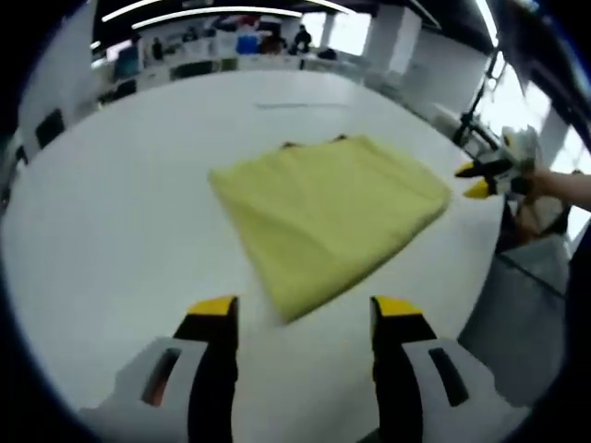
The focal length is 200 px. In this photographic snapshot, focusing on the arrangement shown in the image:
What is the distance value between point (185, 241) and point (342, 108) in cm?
54.0

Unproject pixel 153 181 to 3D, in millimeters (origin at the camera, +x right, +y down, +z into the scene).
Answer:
(-213, -51, 218)

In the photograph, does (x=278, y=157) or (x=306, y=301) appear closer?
(x=306, y=301)

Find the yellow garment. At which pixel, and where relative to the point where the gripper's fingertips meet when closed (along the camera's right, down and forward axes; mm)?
(331, 214), offset (35, -53, 103)

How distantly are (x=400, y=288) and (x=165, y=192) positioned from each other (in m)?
0.305

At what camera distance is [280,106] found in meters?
0.442

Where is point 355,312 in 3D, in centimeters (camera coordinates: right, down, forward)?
(4.8, 8.8, 16.1)

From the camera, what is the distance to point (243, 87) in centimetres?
53.7

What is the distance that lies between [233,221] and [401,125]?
613 millimetres

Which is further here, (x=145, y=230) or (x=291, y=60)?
(x=291, y=60)

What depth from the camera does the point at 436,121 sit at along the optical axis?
1.706 m

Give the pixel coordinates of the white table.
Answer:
(120,231)

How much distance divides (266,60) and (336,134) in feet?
7.096

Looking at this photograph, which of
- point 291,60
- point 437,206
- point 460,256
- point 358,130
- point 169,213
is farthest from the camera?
point 291,60

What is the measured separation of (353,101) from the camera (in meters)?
0.594

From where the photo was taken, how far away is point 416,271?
19.8cm

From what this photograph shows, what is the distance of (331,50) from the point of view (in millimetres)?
2271

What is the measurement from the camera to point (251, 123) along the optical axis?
1.168 feet

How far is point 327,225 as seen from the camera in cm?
21.6
